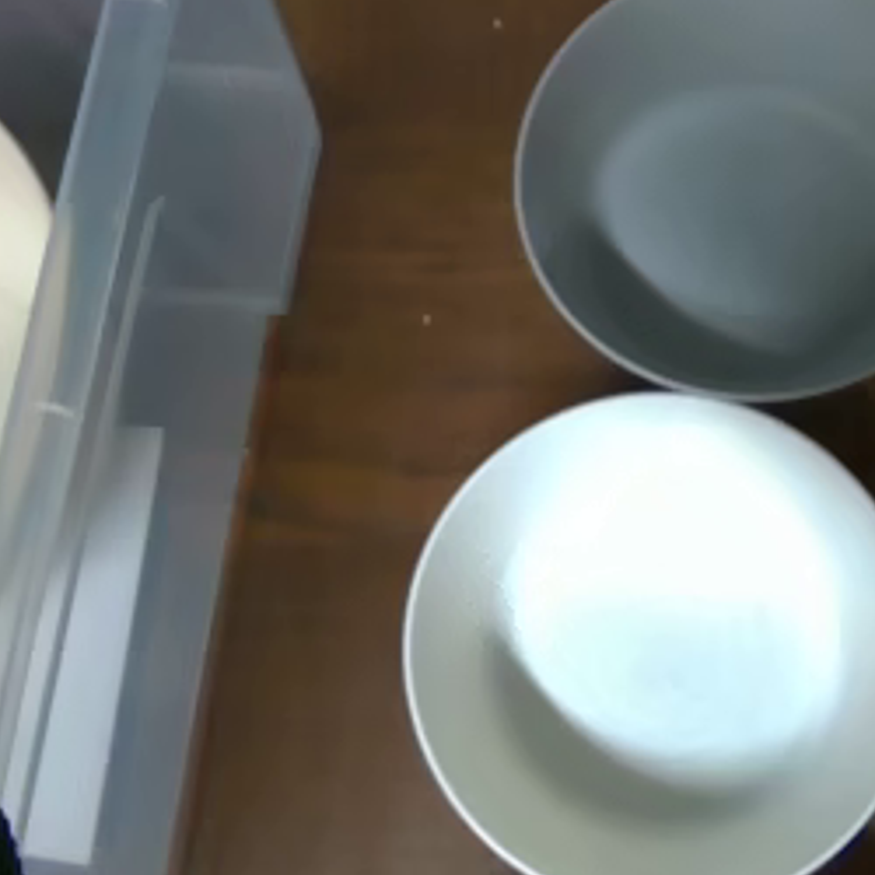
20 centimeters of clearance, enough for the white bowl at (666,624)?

yes

